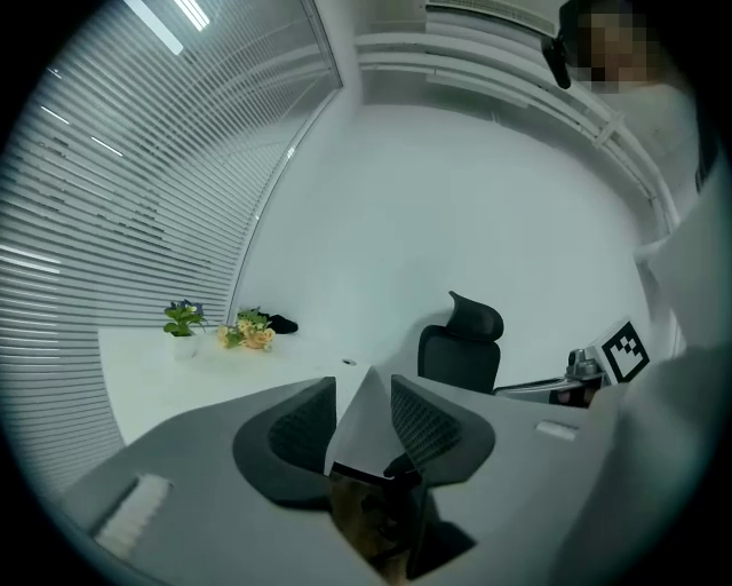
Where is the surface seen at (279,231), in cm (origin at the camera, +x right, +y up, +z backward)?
(-44.9, 31.6, -81.8)

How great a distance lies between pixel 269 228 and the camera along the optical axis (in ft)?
2.445

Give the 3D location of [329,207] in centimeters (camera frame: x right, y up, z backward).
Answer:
(-20.8, 49.0, -92.8)

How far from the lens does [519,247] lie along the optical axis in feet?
2.356

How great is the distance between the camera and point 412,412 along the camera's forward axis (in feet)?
0.271

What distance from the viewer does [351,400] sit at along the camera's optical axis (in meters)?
0.425

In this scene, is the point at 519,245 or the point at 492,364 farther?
the point at 519,245

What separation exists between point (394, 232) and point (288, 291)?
2.126 feet

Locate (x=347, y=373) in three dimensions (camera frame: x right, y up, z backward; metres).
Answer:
(-0.068, -0.297, -0.591)

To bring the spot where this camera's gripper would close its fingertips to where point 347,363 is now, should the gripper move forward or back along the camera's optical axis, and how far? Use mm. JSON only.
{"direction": "forward", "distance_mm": 583}

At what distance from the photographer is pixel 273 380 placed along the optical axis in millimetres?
395

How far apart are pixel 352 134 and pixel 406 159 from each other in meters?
0.480

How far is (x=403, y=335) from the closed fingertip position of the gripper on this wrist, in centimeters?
70.8

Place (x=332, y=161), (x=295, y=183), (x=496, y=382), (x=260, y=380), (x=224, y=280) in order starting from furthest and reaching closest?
(x=332, y=161)
(x=295, y=183)
(x=496, y=382)
(x=224, y=280)
(x=260, y=380)

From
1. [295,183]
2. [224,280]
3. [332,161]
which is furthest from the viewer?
[332,161]

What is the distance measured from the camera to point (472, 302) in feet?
2.008

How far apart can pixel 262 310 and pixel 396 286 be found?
0.699 meters

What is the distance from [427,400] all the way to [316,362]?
61.5 centimetres

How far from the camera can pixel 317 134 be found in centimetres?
81.9

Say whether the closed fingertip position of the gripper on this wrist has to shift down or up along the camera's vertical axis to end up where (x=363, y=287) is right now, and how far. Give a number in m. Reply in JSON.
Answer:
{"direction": "up", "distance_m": 0.075}

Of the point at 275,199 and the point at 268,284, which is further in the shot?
the point at 268,284

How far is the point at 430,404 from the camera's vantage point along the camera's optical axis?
0.069 meters

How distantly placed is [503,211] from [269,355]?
1.298 meters

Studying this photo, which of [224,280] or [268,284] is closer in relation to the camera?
[224,280]

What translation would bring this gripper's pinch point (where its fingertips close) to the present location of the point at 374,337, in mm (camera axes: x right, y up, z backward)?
(33, -160, -694)

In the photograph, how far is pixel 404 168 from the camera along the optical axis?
879 mm

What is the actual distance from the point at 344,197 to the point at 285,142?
0.432 meters
